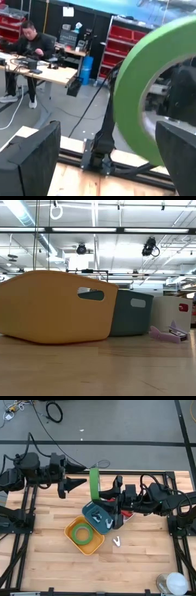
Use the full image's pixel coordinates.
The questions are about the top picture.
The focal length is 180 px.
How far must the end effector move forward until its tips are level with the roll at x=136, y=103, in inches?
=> 0.9 inches
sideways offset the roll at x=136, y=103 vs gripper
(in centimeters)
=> 2.1 centimeters right
